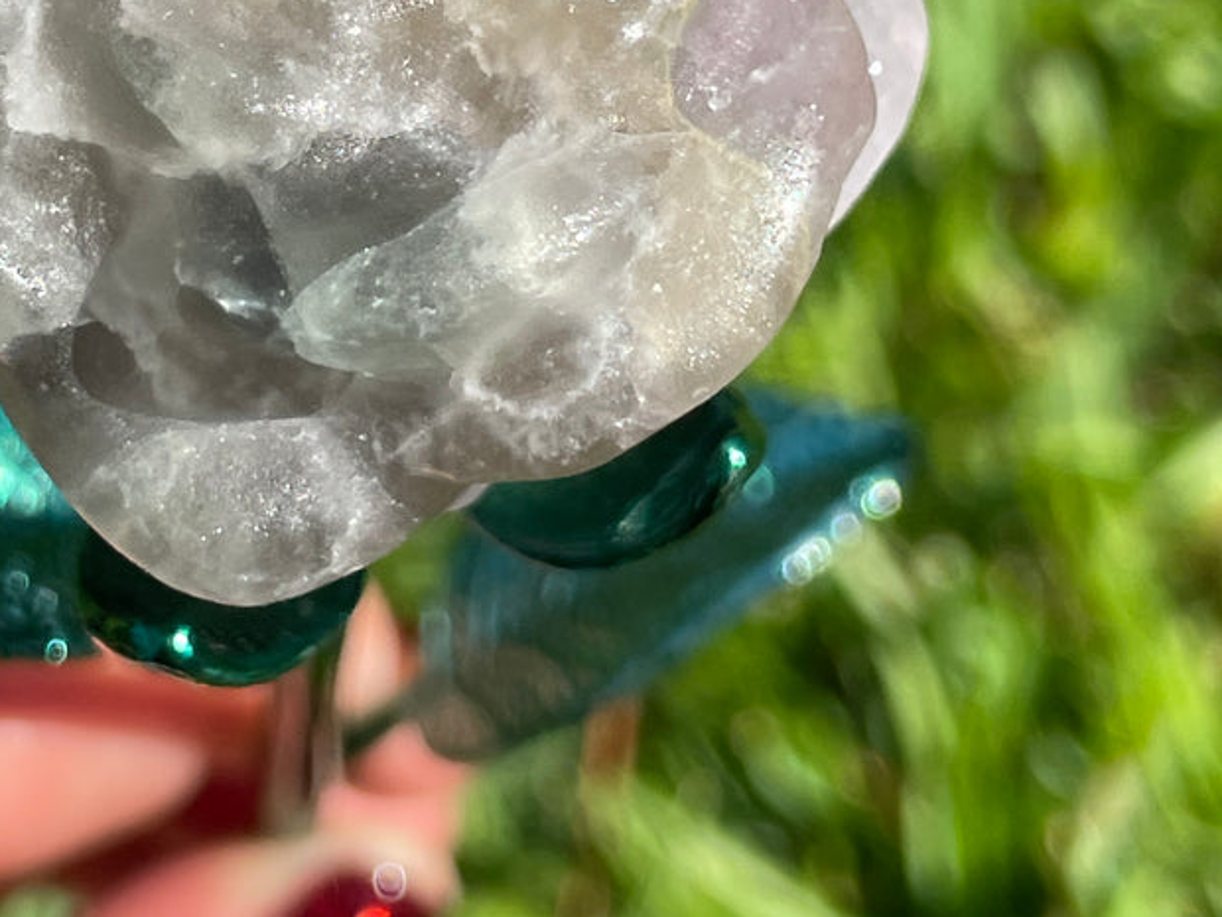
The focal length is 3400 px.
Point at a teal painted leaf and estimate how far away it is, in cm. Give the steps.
Location: (655, 598)
Edges: (399, 712), (909, 438)
Apparent size = √((909 - 399)² + (712 - 438)²) = 579 px
Physical size ≈ 3.2 cm
Depth = focal length · physical size / apparent size = 3400 · 3.2 / 579 = 18.8 cm
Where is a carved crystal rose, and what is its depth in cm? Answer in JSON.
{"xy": [326, 18], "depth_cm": 14.4}
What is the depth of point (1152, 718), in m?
0.227
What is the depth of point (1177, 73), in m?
0.253
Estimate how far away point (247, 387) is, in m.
0.150
